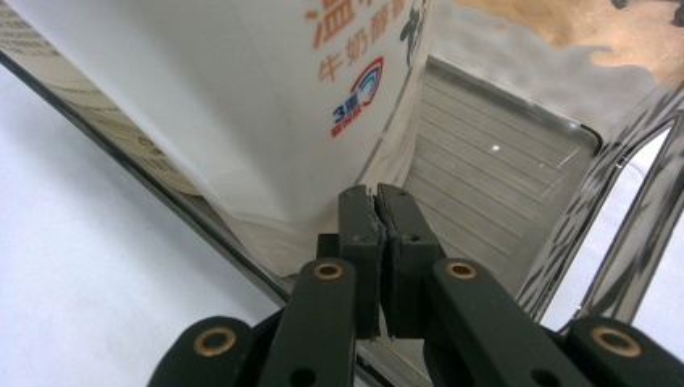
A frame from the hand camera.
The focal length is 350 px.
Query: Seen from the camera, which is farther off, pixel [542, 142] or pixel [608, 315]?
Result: Pixel [542, 142] is further away.
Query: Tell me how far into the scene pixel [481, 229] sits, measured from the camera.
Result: 0.156 meters, roughly.
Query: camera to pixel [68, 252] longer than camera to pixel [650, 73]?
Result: Yes.
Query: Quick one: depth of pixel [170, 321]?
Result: Roughly 0.153 meters from the viewpoint.
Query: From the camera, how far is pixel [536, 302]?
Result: That's 0.137 meters.
